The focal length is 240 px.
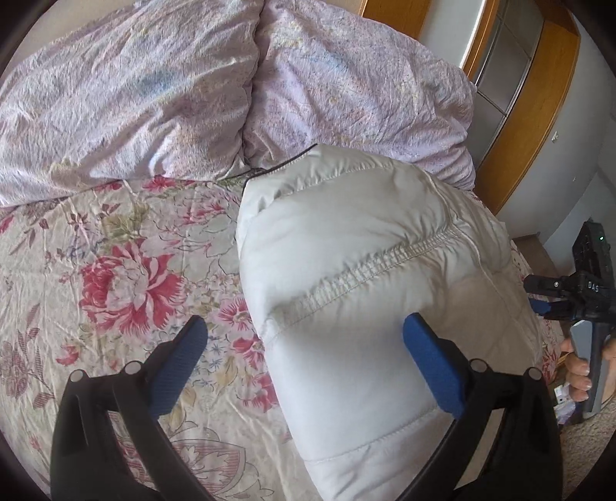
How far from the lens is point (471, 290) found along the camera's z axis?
113mm

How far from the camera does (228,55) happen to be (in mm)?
233

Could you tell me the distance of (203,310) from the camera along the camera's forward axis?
7.57 inches

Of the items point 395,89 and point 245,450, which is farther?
point 395,89

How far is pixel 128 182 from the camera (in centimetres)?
26.9

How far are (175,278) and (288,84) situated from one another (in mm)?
312

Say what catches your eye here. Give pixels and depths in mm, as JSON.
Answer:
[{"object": "floral-print bed cover", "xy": [127, 278], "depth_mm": 189}]

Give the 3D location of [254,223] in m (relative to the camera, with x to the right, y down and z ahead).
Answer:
(-0.039, -0.021, 0.174)

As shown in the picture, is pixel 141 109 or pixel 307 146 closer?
pixel 141 109

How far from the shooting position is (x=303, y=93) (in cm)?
29.7

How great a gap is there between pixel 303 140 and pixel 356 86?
124 mm

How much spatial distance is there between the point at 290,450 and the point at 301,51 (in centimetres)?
46.7

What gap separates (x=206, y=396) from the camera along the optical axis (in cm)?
14.6

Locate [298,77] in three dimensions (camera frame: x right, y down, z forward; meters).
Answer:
(-0.013, -0.262, 0.287)

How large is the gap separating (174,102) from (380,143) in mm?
334

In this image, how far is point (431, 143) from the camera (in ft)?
1.287

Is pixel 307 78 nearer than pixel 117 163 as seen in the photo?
No

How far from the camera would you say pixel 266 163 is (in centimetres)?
34.0
